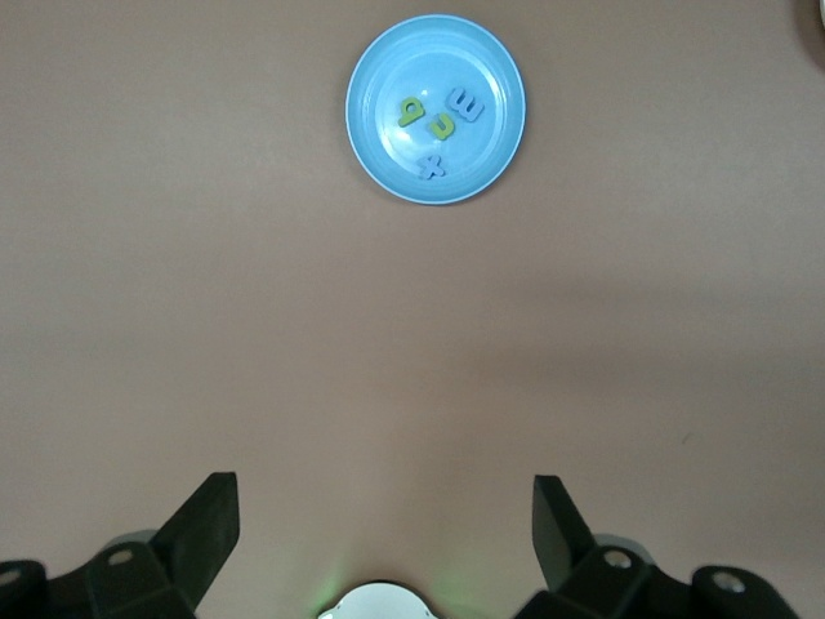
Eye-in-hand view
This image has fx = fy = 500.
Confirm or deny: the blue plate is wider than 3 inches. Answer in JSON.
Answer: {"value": true}
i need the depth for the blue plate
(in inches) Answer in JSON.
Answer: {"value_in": 21.9}
